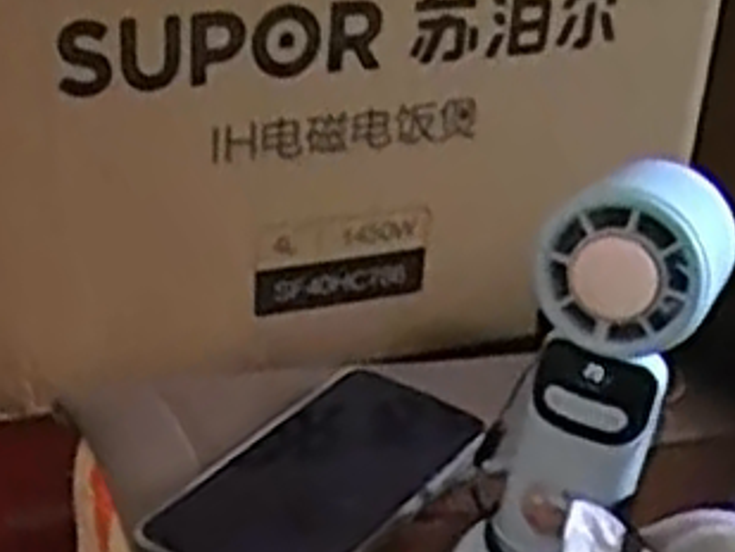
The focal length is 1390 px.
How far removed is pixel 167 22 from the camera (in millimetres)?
629

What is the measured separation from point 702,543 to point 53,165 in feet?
1.088

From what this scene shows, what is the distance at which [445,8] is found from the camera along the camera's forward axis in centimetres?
68.9

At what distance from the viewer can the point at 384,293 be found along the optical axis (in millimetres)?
750

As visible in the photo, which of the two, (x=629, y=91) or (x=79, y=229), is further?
(x=629, y=91)

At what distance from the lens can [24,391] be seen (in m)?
0.691

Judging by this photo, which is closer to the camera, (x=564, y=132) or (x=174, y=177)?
(x=174, y=177)

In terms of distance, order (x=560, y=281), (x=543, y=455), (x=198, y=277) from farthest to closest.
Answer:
(x=198, y=277), (x=543, y=455), (x=560, y=281)

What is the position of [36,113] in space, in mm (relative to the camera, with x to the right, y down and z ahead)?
(-150, -74, 625)

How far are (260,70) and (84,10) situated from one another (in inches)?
3.64

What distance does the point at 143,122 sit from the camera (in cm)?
64.7

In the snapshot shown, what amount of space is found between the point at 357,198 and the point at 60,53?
17.9 cm

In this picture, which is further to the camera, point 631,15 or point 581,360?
point 631,15

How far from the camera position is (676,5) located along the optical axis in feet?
2.428

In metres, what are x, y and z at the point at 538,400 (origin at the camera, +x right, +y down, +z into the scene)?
(0.062, 0.046, 0.515)

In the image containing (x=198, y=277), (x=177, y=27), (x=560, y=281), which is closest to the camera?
(x=560, y=281)

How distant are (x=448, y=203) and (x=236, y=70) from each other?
0.484ft

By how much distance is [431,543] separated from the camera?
0.559 m

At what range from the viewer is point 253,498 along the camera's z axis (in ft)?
2.613

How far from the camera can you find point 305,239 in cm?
71.5

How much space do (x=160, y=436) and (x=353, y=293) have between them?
0.189 m

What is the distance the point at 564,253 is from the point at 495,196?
0.280 metres

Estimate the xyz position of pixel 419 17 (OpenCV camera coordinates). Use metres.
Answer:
(0.025, -0.125, 0.684)
